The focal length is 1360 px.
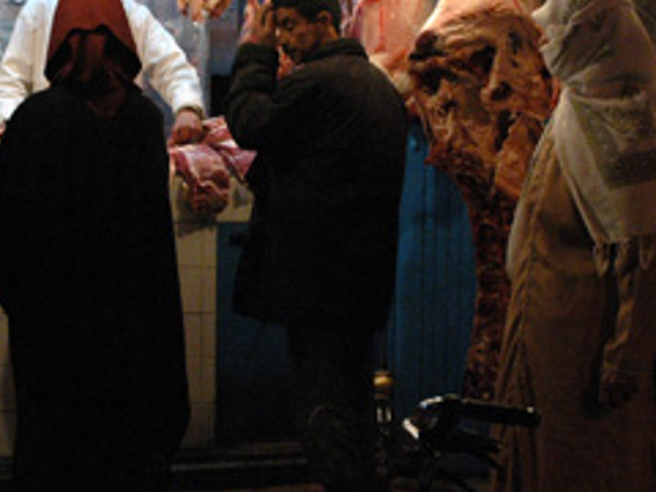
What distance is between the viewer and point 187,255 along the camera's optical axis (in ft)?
20.9

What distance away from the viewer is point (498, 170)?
6.08 meters

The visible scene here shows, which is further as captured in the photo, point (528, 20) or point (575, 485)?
point (528, 20)

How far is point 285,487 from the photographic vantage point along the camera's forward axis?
6556 millimetres

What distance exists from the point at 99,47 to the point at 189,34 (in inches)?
130

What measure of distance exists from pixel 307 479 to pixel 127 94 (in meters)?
2.21

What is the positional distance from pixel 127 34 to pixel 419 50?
1404mm

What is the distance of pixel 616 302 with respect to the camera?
14.5 feet

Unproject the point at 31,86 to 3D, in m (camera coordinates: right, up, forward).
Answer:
(-1.40, 0.76, 6.31)

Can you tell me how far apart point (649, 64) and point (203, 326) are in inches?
108

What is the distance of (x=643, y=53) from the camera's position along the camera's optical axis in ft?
14.4

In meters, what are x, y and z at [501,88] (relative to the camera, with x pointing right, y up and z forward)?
(0.75, 0.69, 6.10)

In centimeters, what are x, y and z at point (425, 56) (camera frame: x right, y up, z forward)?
(42, 84, 612)

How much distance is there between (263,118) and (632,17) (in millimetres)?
1623

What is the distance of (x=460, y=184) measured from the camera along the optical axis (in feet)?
20.6

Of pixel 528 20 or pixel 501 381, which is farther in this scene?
pixel 528 20

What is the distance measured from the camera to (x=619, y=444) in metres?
4.46

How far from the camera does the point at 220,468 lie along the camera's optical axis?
21.2 ft

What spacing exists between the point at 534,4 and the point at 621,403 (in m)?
2.40

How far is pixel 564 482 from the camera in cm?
443
